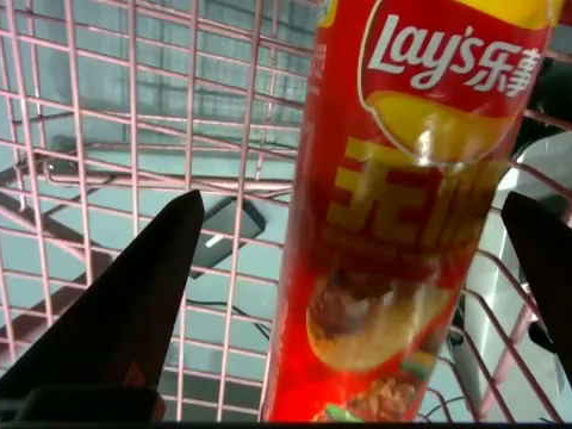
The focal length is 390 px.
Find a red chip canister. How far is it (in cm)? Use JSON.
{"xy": [410, 215], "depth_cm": 10.4}
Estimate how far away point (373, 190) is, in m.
0.103
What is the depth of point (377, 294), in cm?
11.4
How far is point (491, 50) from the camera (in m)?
0.088
